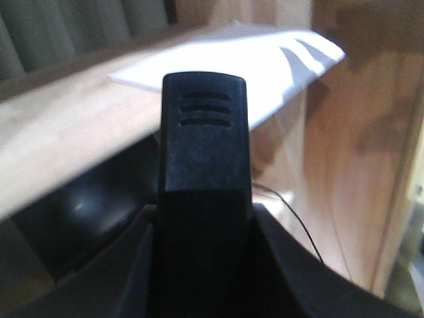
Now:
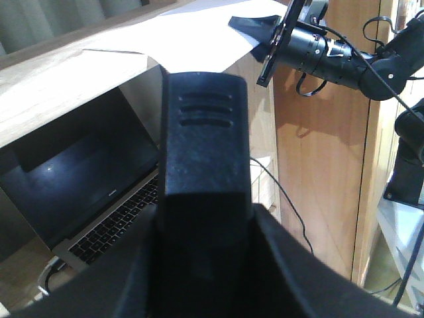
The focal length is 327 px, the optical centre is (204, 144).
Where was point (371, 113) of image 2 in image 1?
[407, 154]
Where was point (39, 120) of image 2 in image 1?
[58, 177]
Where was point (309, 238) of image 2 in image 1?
hidden
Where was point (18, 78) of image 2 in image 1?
[37, 111]
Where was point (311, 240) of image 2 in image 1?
hidden
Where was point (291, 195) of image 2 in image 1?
[309, 225]
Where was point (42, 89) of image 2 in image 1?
[62, 132]
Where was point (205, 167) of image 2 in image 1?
moved
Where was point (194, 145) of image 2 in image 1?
moved
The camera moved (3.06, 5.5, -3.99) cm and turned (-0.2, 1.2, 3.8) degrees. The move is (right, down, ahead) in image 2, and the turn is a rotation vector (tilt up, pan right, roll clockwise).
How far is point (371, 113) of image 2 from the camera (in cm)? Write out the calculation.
In image 1: (407, 154)
Lens distortion: small
Without the rotation = (407, 154) rotated by (0.2, -1.2, -3.8) degrees = (398, 140)
Disparity in x = 398 - 371 = 27 px
Pixels from centre = 398 - 204 = 194 px
Depth = (focal length * move right - pixels from centre * move ahead) / disparity = (327 * 3.06 - 194 * (-3.99)) / 27 = (1000.62 - (-774.06)) / 27 = 1774.68 / 27 = 65.7 cm
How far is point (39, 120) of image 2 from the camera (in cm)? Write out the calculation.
In image 1: (58, 177)
Lens distortion: small
Without the rotation = (58, 177) rotated by (0.2, -1.2, -3.8) degrees = (52, 186)
Disparity in y = 186 - 120 = 66 px
Pixels from centre = 186 - 144 = 42 px
Depth = (focal length * move down - pixels from centre * move ahead) / disparity = (327 * 5.5 - 42 * (-3.99)) / 66 = (1798.5 - (-167.58)) / 66 = 1966.08 / 66 = 29.8 cm
